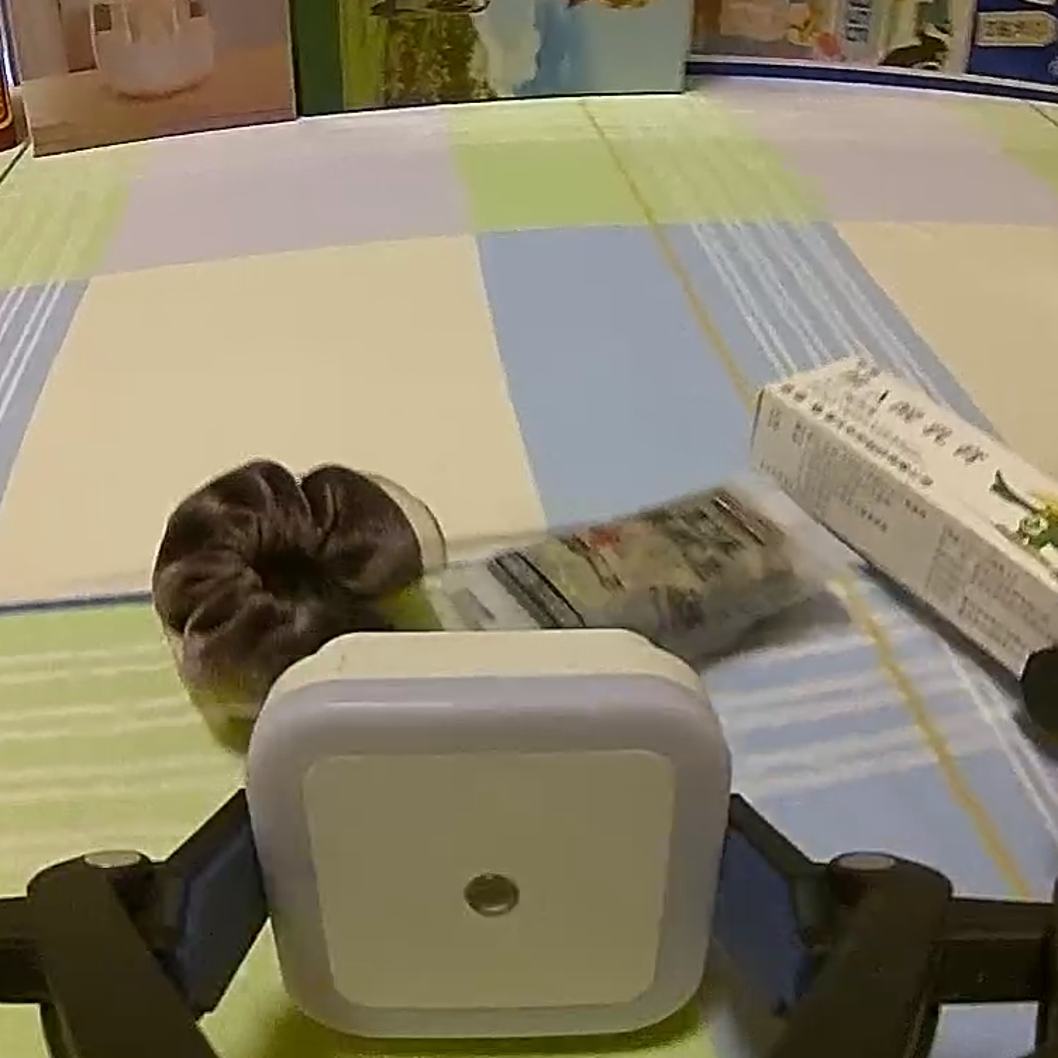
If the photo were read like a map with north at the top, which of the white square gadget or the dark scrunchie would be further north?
the dark scrunchie
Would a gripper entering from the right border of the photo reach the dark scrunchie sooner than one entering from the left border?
no
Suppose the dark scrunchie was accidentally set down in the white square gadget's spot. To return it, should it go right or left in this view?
left
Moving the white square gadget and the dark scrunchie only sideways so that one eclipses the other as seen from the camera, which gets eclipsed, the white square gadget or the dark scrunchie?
the dark scrunchie
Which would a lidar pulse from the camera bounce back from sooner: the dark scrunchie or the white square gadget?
the white square gadget
